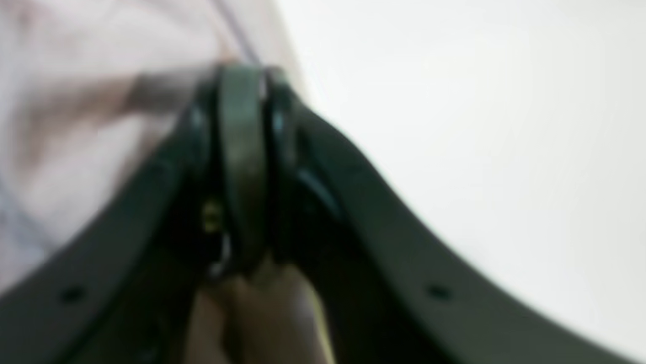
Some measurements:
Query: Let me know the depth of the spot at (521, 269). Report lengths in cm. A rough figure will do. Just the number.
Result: 12
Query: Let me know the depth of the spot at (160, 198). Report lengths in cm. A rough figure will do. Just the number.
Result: 7
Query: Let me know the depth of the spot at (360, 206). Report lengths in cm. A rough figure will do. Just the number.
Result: 8
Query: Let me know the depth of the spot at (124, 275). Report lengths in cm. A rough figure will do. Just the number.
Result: 6
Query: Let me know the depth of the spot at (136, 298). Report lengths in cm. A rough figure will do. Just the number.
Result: 6
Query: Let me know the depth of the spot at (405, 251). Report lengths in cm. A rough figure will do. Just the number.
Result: 7
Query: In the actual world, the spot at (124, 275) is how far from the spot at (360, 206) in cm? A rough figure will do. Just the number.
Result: 4
